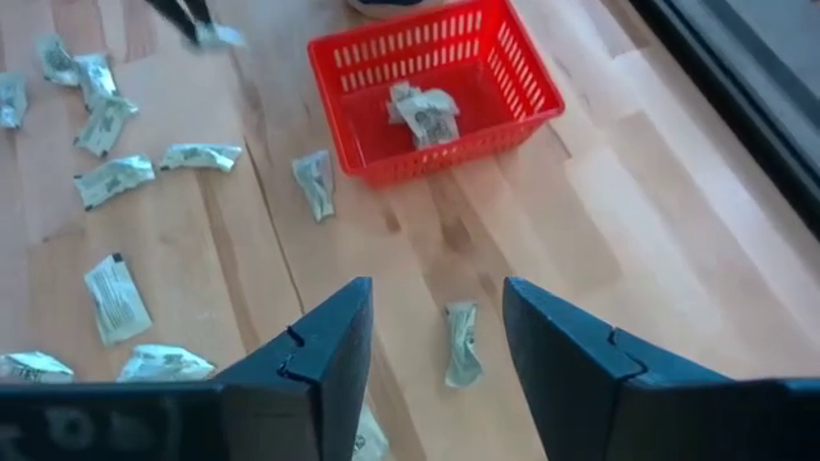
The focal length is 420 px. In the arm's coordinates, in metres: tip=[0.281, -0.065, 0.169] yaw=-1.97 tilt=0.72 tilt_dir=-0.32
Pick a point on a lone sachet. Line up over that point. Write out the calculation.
Lone sachet: at (463, 345)
Where the gripper would land: (441, 350)
Gap right in the image ≈ 0.015 m
Gap up in the image ≈ 0.003 m
Image right, in the arm's axes = (cos(yaw), sin(yaw)) = (cos(-1.97), sin(-1.97)) = (-0.389, -0.921)
Image up, in the arm's axes = (-sin(yaw), cos(yaw)) = (0.921, -0.389)
Move = gap right × image right + gap up × image up = 0.015 × (-0.389, -0.921) + 0.003 × (0.921, -0.389) = (-0.003, -0.015) m
Target = tip + move = (0.281, -0.065) + (-0.003, -0.015) = (0.278, -0.080) m
Length of the move = √((-0.003)² + (-0.015)²) = 0.015 m
Lined up before the move (within 0.02 m)? 0.015 < 0.02, so yes
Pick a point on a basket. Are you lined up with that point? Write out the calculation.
Basket: at (436, 77)
Where the gripper would land: (441, 350)
Gap right in the image ≈ 0.003 m
Gap up in the image ≈ 0.217 m
Image right, in the arm's axes = (cos(yaw), sin(yaw)) = (cos(-1.97), sin(-1.97)) = (-0.389, -0.921)
Image up, in the arm's axes = (-sin(yaw), cos(yaw)) = (0.921, -0.389)
Move = gap right × image right + gap up × image up = 0.003 × (-0.389, -0.921) + 0.217 × (0.921, -0.389) = (0.199, -0.087) m
Target = tip + move = (0.281, -0.065) + (0.199, -0.087) = (0.480, -0.152) m
Length of the move = √(0.199² + (-0.087)²) = 0.217 m
Lined up (within 0.02 m)? 0.217 ≥ 0.02, so no
